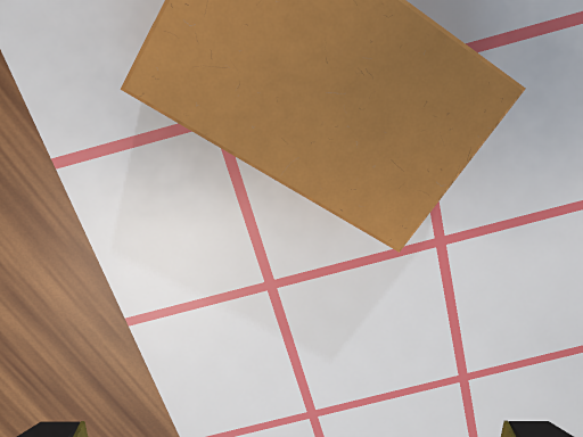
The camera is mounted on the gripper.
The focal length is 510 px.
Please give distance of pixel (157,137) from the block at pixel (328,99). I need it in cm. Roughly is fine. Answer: 5
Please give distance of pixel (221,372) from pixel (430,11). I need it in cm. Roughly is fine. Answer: 13
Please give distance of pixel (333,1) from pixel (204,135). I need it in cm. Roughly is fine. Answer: 4
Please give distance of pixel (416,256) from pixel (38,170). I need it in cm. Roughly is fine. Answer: 11
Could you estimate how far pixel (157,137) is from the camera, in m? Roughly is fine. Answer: 0.14
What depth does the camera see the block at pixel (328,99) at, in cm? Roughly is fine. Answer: 11
